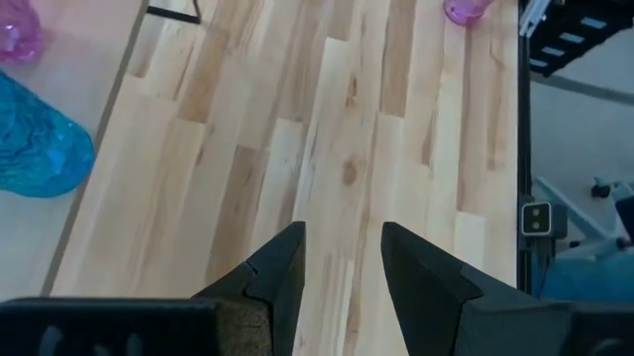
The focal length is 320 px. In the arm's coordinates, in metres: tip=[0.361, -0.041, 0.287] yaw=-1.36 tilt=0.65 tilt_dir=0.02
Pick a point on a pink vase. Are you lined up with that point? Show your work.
Pink vase: pixel (21, 28)
Spot straight below the gripper: (293, 264)
Error right in the image ≈ -0.214 m
Error up in the image ≈ 0.158 m
Image right, in the arm's axes = (cos(yaw), sin(yaw)) = (cos(-1.36), sin(-1.36)) = (0.209, -0.978)
Image up, in the arm's axes = (-sin(yaw), cos(yaw)) = (0.978, 0.209)
Move = error right × image right + error up × image up = -0.214 × (0.209, -0.978) + 0.158 × (0.978, 0.209) = (0.110, 0.242) m
Target = tip + move = (0.361, -0.041) + (0.110, 0.242) = (0.471, 0.201) m
Length of the move = √(0.110² + 0.242²) = 0.266 m
Lined up (within 0.02 m)? 0.266 ≥ 0.02, so no
